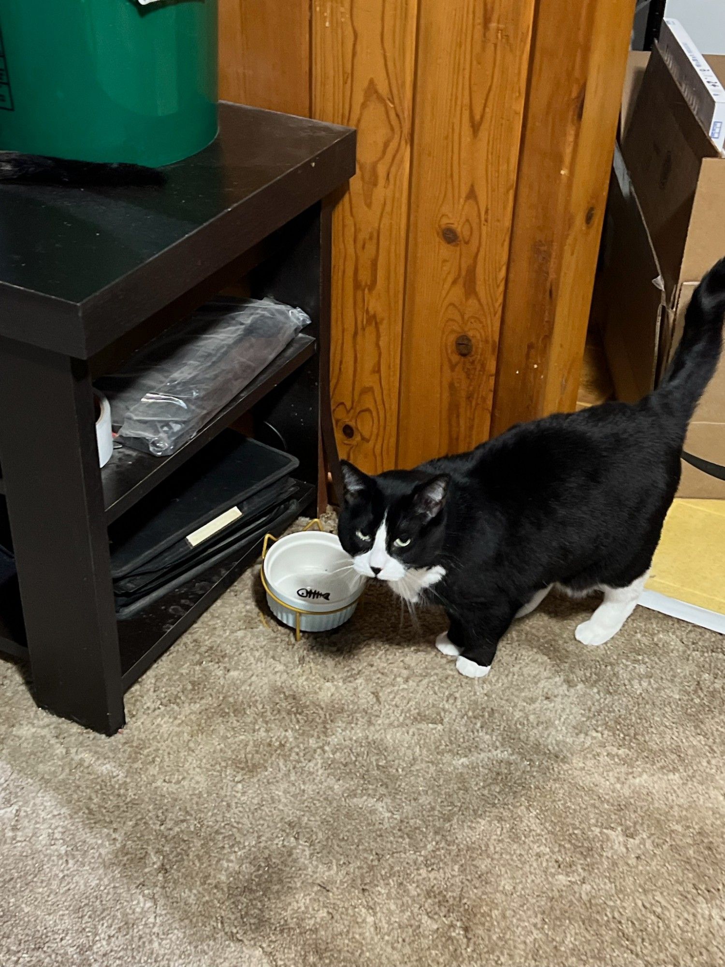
1. From the white ceramic bowl seen at (310, 581), how far is the plastic wrapped item seen at (196, 370)?
I'd say 1.0 ft.
2. For a two-finger grasp, how wide is the white ceramic bowl?
My estimate is 0.4 ft.
3. What's the camera's distance to the white ceramic bowl?
I'd estimate 5.9 ft.
